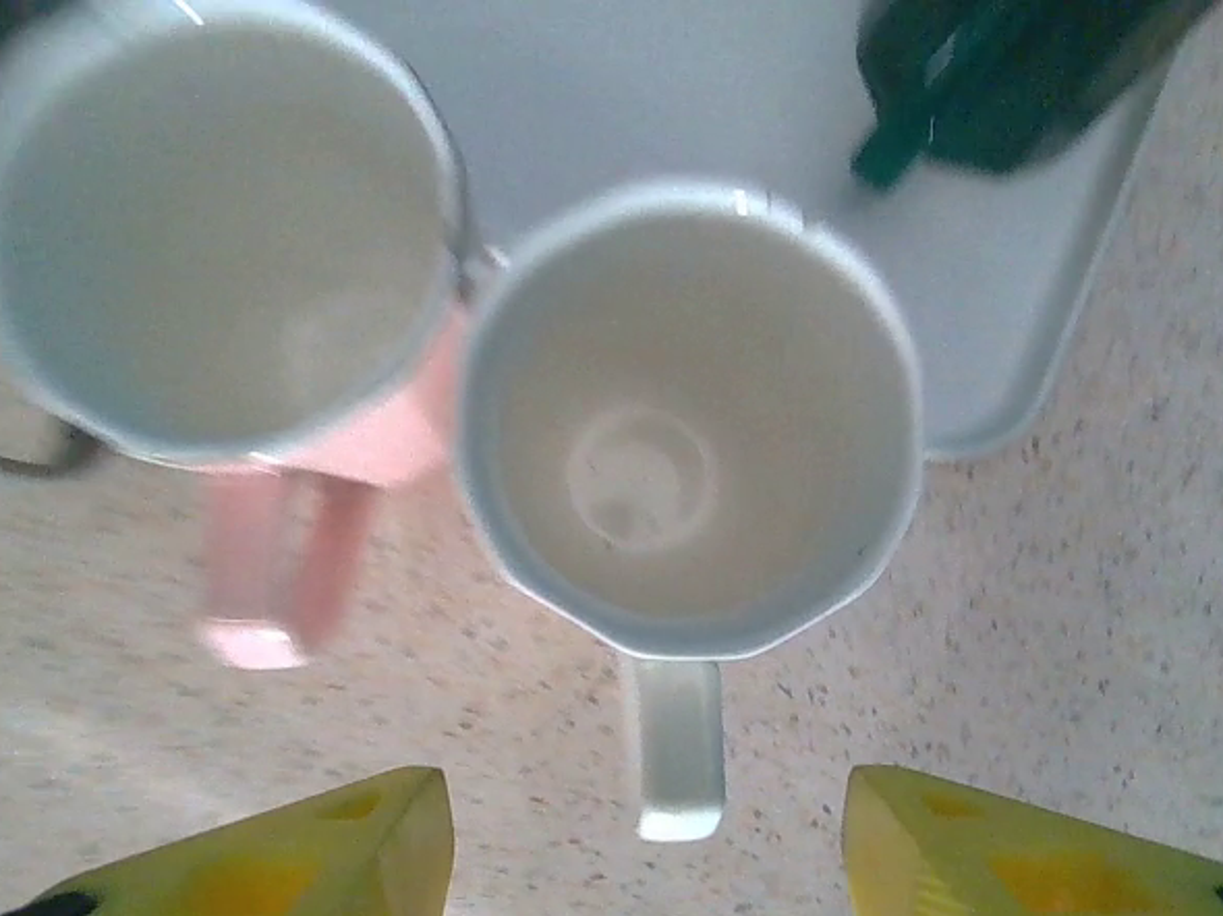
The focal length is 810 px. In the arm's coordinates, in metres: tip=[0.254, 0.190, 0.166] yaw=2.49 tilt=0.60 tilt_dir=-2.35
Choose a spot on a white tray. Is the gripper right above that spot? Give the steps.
White tray: pixel (571, 98)
Going straight down, the gripper lands at: (621, 740)
Offset right in the picture ≈ -0.010 m
Offset up in the picture ≈ 0.185 m
Picture right, in the arm's axes = (cos(yaw), sin(yaw)) = (cos(2.49), sin(2.49)) = (-0.795, 0.606)
Picture up, in the arm's axes = (-sin(yaw), cos(yaw)) = (-0.606, -0.795)
Move = offset right × picture right + offset up × picture up = -0.010 × (-0.795, 0.606) + 0.185 × (-0.606, -0.795) = (-0.104, -0.153) m
Target = tip + move = (0.254, 0.190) + (-0.104, -0.153) = (0.150, 0.037) m
Distance to move = √((-0.104)² + (-0.153)²) = 0.185 m
Lined up (within 0.02 m)? 0.185 ≥ 0.02, so no
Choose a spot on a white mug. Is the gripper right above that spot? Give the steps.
White mug: pixel (763, 351)
Going straight down, the gripper lands at: (621, 740)
Offset right in the picture ≈ 0.032 m
Offset up in the picture ≈ 0.078 m
Picture right, in the arm's axes = (cos(yaw), sin(yaw)) = (cos(2.49), sin(2.49)) = (-0.795, 0.606)
Picture up, in the arm's axes = (-sin(yaw), cos(yaw)) = (-0.606, -0.795)
Move = offset right × picture right + offset up × picture up = 0.032 × (-0.795, 0.606) + 0.078 × (-0.606, -0.795) = (-0.073, -0.043) m
Target = tip + move = (0.254, 0.190) + (-0.073, -0.043) = (0.181, 0.147) m
Distance to move = √((-0.073)² + (-0.043)²) = 0.085 m
Lined up (within 0.02 m)? 0.085 ≥ 0.02, so no
